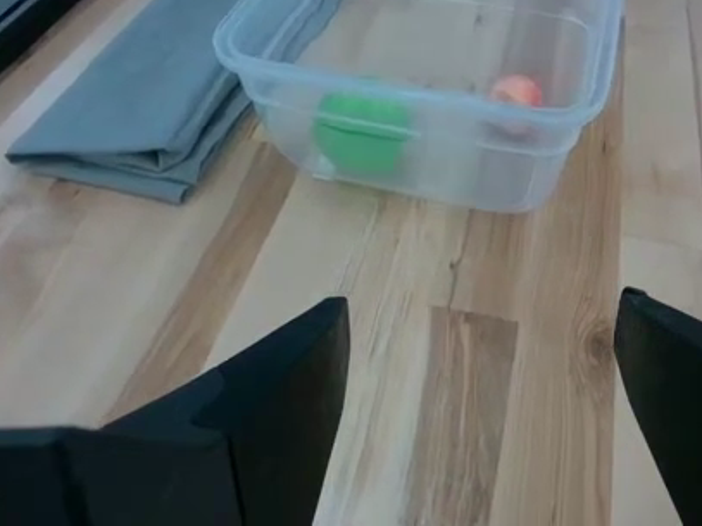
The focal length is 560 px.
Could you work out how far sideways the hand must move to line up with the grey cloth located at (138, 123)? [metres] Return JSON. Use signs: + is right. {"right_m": -0.169}
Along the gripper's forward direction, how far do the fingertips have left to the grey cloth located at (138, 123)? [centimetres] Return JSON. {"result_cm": 20.9}
